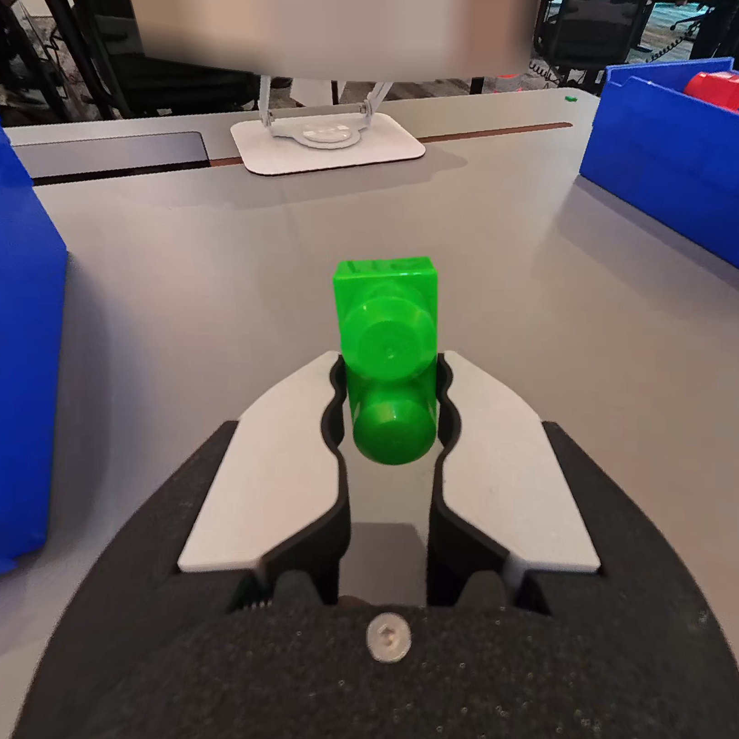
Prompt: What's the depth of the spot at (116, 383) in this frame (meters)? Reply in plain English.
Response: Measured from the camera, the spot at (116, 383) is 0.242 m away.

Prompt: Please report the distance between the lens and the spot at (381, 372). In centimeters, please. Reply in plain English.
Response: From the lens, the spot at (381, 372) is about 10.4 cm away.

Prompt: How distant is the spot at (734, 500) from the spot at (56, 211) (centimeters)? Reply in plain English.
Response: The straight-line distance between the spot at (56, 211) and the spot at (734, 500) is 57.3 cm.

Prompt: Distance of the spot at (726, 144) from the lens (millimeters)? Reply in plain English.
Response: The camera sees the spot at (726, 144) at a depth of 302 mm.

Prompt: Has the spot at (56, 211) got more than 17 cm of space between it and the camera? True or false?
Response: True.

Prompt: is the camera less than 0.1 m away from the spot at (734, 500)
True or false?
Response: False.

